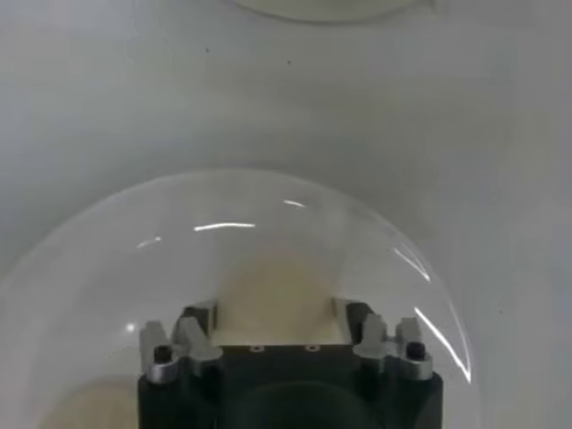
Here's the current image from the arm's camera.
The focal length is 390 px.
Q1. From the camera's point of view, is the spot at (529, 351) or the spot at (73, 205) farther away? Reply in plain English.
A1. As for the spot at (73, 205) and the spot at (529, 351), the farther away is the spot at (529, 351).

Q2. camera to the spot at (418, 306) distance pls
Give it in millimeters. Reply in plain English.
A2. The spot at (418, 306) has a depth from the camera of 261 mm.

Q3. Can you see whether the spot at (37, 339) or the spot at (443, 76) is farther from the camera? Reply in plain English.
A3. Comparing how far the spot at (37, 339) and the spot at (443, 76) are from the camera, the farther is the spot at (443, 76).

